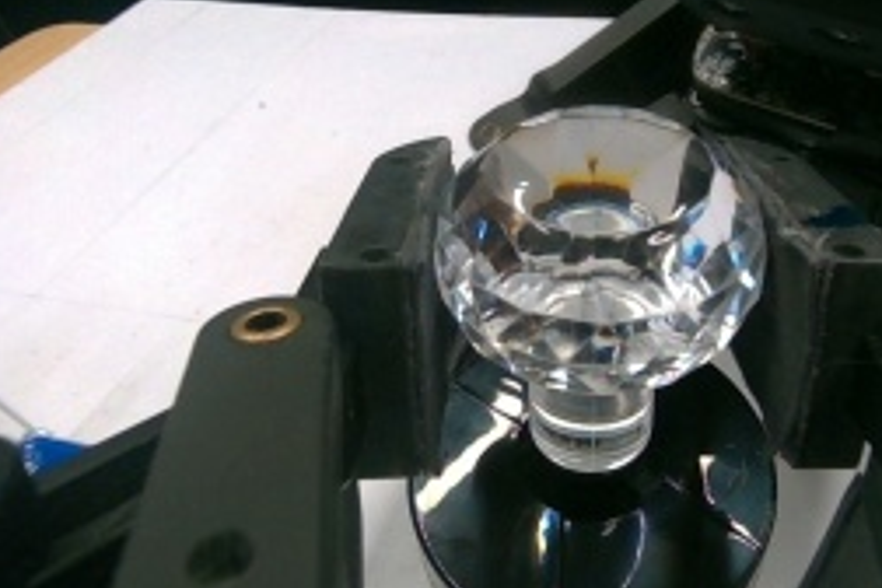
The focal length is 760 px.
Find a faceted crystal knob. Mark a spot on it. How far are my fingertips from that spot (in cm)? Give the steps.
Where the fingertips would meet: pixel (577, 219), depth ≈ 10.8 cm
Faceted crystal knob: pixel (600, 232), depth ≈ 8.0 cm
Ahead = object depth - fingertip depth = 8.0 - 10.8 = -2.8 cm
Right of the fingertips ≈ 0.1 cm
Down from the fingertips ≈ 0.3 cm
Distance = √(ahead² + right² + down²) = √((-2.8)² + 0.1² + 0.3²) = 2.8 cm
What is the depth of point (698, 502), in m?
0.108
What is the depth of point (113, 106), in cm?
41.5
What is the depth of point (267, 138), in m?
0.380
